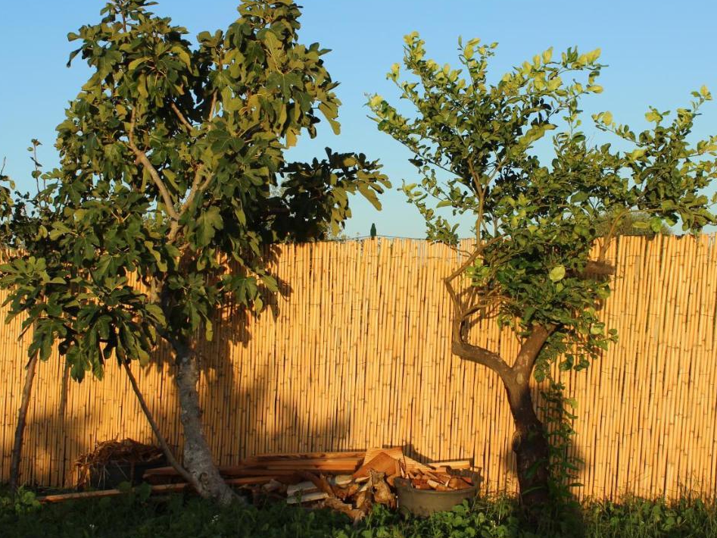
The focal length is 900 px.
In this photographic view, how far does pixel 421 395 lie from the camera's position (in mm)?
6790

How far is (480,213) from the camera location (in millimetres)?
6129

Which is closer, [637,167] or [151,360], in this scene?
[637,167]

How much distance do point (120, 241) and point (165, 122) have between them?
129 cm

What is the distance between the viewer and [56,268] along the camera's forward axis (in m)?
6.72

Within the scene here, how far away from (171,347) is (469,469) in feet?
8.58

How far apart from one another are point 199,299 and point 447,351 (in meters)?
1.86

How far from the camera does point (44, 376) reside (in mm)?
8063

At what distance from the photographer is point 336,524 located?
597cm

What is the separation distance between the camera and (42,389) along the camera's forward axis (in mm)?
8064

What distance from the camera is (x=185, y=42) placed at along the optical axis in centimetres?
674

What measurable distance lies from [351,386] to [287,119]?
2.13 metres

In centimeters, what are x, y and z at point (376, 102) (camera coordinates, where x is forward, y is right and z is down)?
(618, 12, -114)

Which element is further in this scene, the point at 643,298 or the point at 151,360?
the point at 151,360

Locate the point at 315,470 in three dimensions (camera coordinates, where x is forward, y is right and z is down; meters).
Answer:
(6.73, -0.32, 1.49)

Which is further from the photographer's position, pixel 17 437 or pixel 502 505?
pixel 17 437

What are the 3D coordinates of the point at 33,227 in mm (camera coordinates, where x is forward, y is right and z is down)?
(7407, -2622, -334)

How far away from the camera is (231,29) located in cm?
636

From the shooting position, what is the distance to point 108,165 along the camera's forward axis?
6.57m

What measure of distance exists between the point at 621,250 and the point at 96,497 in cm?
418

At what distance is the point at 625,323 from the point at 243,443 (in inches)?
126
